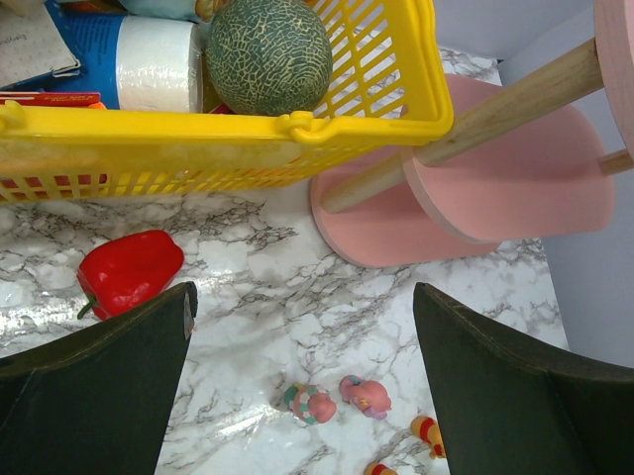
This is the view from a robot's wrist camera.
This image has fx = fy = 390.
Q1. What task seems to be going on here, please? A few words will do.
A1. Possibly sorting or tidying items

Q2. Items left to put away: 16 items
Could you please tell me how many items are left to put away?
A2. There are 16 items left to put away.

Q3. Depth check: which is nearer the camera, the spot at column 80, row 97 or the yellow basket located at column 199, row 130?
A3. The yellow basket located at column 199, row 130.

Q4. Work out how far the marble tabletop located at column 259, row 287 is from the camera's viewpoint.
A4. Approx. 45.7 cm.

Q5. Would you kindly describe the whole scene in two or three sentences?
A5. A yellow plastic basket holding assorted items, including a round green object, sits on a marble-patterned surface next to a pink tiered stand with wooden posts. A red pepper and several small colorful figurines lie on the surface. Two dark gripper fingers reach in from the bottom of the view.

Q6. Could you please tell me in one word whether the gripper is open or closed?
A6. Open

